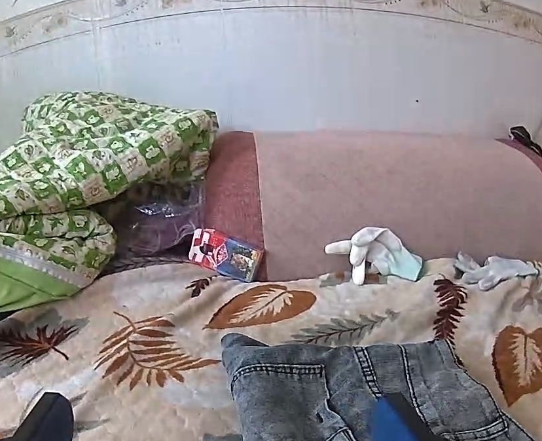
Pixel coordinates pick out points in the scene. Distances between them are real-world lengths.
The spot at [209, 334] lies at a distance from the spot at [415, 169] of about 48 cm.
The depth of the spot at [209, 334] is 49 cm.
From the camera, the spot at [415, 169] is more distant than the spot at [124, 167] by 10 cm.
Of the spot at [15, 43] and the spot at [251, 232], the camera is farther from the spot at [15, 43].
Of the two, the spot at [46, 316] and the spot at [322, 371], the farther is the spot at [46, 316].
